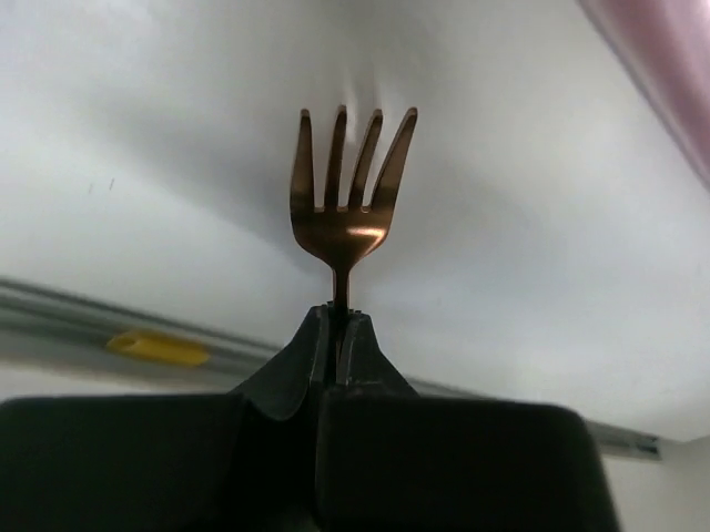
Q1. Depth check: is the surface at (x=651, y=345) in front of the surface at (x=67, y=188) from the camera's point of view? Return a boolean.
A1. False

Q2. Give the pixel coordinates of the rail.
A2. (x=88, y=305)

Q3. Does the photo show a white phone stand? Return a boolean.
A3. False

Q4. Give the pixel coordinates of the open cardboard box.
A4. Not found.

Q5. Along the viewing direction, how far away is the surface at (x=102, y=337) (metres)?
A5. 0.176 m.

